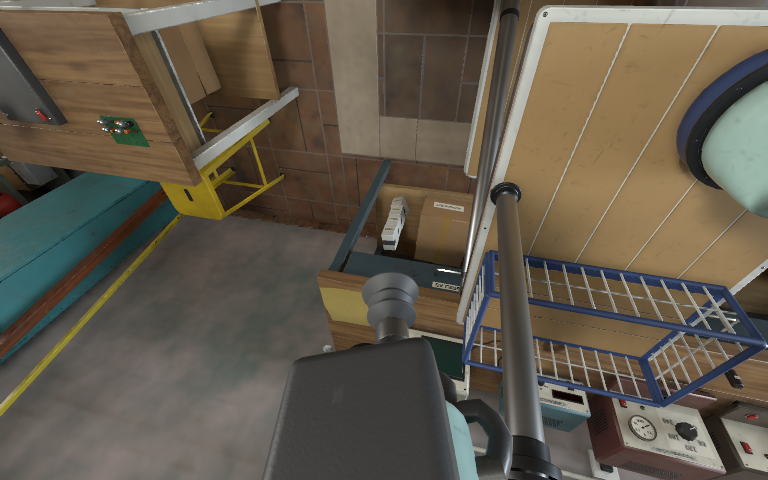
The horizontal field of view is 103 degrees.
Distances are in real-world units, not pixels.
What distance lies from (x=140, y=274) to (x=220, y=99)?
43.43 inches

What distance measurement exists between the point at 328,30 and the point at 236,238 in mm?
1333

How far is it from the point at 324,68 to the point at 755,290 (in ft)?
7.392

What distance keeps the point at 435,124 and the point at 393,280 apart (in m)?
1.467

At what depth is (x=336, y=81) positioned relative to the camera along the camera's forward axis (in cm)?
143.3

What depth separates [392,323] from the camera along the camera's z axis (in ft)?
0.369

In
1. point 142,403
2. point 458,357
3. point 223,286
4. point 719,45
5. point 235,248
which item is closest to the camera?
point 719,45

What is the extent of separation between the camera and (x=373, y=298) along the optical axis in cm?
12.4

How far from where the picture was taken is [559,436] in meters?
1.148

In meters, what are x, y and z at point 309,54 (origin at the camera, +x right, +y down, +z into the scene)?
(-0.338, -0.842, 1.382)

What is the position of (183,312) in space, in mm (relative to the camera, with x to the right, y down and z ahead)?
(-1036, 375, 1574)

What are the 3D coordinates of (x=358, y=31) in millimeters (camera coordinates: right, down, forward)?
(-107, -873, 1275)

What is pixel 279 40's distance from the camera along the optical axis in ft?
4.505

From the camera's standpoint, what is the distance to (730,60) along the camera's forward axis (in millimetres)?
355

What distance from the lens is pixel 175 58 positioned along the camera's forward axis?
1.153 meters

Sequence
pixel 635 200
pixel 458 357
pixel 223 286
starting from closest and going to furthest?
1. pixel 635 200
2. pixel 458 357
3. pixel 223 286

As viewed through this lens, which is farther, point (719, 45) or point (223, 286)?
point (223, 286)

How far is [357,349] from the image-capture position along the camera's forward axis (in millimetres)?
65

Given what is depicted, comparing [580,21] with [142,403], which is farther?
[142,403]

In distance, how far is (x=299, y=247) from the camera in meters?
1.915

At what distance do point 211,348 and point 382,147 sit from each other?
128.9cm

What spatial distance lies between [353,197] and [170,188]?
0.930 meters

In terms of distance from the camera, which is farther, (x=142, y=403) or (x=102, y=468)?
(x=142, y=403)
